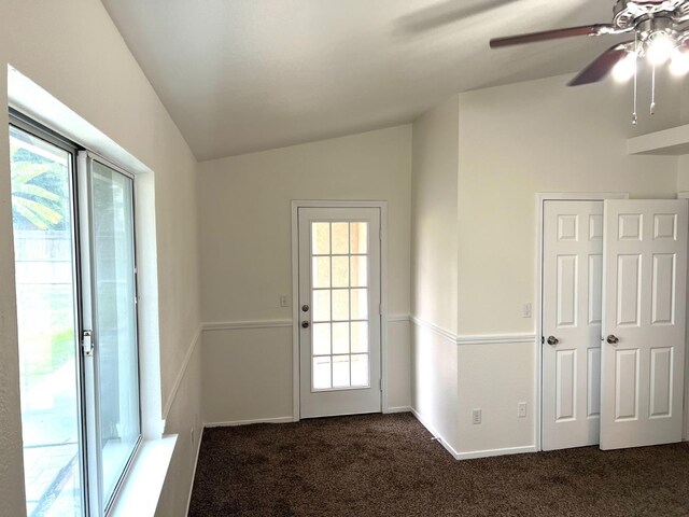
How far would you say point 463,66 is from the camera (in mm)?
2680

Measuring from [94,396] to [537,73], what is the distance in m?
3.29

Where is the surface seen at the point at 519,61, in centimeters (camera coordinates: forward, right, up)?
(283, 109, 122)

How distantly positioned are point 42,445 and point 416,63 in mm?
2277

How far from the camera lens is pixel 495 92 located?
10.9 ft

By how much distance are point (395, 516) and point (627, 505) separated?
55.9 inches

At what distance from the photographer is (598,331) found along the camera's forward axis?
353 cm

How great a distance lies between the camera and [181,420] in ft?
8.52

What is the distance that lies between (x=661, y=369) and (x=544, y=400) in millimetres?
988

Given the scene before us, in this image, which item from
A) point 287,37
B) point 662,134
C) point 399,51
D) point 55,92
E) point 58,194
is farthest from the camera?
point 662,134

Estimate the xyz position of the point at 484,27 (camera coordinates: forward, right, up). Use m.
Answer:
(2.12, 0.66, 1.08)

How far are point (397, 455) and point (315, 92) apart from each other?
2.66 m

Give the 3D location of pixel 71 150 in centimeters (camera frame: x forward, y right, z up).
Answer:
(137, -83, 33)

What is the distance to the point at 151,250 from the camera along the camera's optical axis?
204 cm

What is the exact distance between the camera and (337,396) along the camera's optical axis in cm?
423

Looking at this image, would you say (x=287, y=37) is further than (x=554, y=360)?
No

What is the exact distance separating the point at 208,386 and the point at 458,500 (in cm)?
227

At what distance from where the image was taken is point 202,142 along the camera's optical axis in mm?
3158

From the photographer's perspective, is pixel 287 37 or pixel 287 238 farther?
pixel 287 238

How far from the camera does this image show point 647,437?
3.55 metres

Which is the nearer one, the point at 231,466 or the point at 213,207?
the point at 231,466

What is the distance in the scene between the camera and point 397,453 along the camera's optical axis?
11.4 feet

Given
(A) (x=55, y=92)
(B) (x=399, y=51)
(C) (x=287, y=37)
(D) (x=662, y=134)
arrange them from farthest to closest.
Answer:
(D) (x=662, y=134), (B) (x=399, y=51), (C) (x=287, y=37), (A) (x=55, y=92)
